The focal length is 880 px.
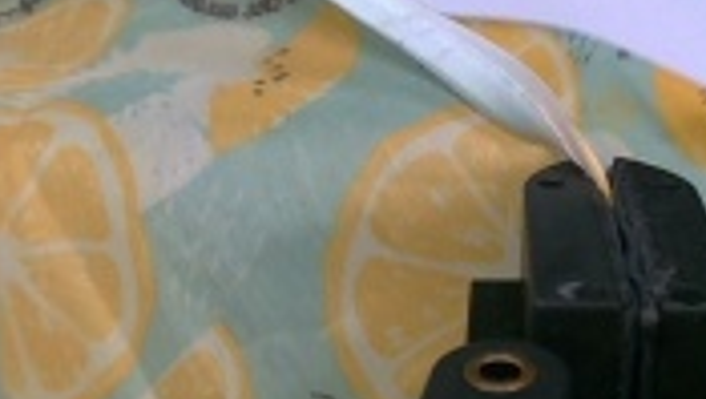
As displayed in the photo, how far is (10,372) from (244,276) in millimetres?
41

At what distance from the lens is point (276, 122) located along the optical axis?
158mm

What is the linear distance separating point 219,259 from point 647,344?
0.09 metres

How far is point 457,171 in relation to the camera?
0.445ft

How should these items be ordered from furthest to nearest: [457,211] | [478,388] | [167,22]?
[167,22]
[457,211]
[478,388]

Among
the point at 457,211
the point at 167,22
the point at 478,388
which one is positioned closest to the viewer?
the point at 478,388

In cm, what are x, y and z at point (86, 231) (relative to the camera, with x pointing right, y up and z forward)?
(-4.3, -0.5, 15.6)

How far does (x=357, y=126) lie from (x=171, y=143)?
0.04m

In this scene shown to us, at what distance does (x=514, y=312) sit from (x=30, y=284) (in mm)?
95

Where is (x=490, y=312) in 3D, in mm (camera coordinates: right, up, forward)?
(14, -11, 88)

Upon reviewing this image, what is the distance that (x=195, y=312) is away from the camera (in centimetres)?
14.7

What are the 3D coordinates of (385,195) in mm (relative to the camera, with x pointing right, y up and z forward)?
(6, 1, 140)

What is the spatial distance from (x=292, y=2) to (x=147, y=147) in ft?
0.12

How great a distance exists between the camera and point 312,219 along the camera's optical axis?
0.474 feet

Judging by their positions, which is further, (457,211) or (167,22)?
(167,22)

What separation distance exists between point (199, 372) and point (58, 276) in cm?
2.9

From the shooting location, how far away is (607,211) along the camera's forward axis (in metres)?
0.09

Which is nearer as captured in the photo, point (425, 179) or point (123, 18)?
point (425, 179)

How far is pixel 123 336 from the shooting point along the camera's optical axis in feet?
0.49

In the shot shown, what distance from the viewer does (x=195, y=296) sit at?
148 millimetres

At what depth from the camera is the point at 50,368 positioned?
0.15 m

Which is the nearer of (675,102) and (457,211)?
(457,211)

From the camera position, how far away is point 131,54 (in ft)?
0.58
